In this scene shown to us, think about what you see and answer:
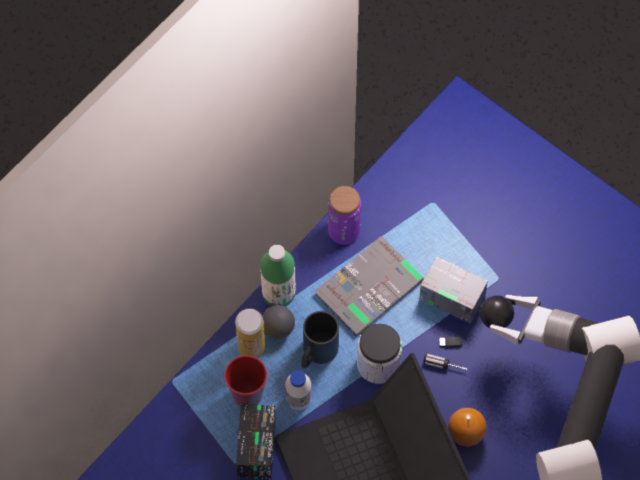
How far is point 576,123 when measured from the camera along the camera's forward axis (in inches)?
210.55

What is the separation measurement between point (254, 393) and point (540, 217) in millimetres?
718

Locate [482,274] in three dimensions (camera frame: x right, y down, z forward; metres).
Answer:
(0.326, 0.069, 4.189)

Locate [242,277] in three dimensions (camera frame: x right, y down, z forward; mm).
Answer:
(-186, 90, 5004)

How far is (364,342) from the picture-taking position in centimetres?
400.3

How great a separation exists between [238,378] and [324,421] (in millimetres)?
187

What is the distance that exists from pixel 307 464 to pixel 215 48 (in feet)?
2.679

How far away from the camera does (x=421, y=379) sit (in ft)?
12.813

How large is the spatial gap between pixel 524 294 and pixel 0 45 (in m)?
1.885

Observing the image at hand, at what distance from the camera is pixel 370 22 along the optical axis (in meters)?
5.477

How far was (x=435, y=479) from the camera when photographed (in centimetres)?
390.6

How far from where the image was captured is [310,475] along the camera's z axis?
3.999 meters

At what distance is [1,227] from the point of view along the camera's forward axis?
3.718 meters

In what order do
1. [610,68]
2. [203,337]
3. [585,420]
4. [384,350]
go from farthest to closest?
[610,68], [203,337], [384,350], [585,420]

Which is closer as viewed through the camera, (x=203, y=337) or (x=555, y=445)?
(x=555, y=445)

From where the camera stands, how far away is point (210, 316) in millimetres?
4991

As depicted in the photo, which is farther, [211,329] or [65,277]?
[211,329]
